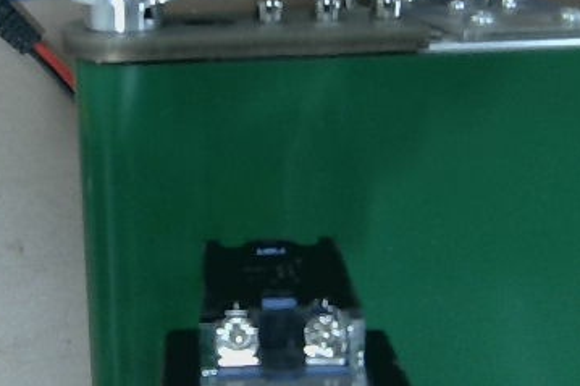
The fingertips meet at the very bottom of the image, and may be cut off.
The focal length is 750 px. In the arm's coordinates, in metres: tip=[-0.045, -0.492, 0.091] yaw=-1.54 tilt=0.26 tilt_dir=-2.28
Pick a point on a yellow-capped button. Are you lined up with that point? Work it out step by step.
Yellow-capped button: pixel (275, 338)
Where the gripper would land: (274, 376)
Error right in the image ≈ -0.005 m
Error up in the image ≈ 0.023 m
Image right, in the arm's axes = (cos(yaw), sin(yaw)) = (cos(-1.54), sin(-1.54)) = (0.031, -1.000)
Image up, in the arm's axes = (-sin(yaw), cos(yaw)) = (1.000, 0.031)
Move = error right × image right + error up × image up = -0.005 × (0.031, -1.000) + 0.023 × (1.000, 0.031) = (0.023, 0.006) m
Goal = tip + move = (-0.045, -0.492) + (0.023, 0.006) = (-0.022, -0.486) m
Length of the move = √(0.023² + 0.006²) = 0.024 m
Lined up (within 0.02 m)? 0.024 ≥ 0.02, so no
